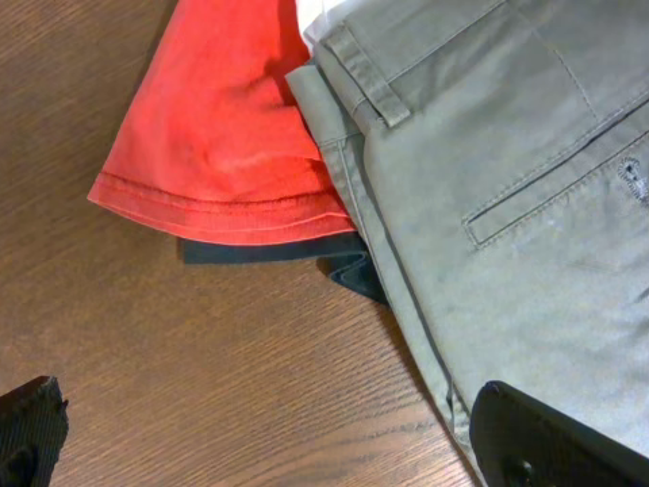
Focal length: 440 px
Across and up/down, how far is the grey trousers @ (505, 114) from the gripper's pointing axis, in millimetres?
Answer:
It's 100 millimetres right and 44 millimetres up in the gripper's frame.
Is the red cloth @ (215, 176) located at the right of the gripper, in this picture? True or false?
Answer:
false
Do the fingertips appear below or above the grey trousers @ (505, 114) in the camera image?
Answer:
In the camera image, the fingertips are below the grey trousers @ (505, 114).
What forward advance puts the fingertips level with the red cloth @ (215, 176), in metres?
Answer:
Something like 0.14 metres.
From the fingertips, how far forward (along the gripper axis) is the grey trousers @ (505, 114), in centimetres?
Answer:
That'd be 12 centimetres.
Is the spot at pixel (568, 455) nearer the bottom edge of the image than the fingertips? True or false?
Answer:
True.
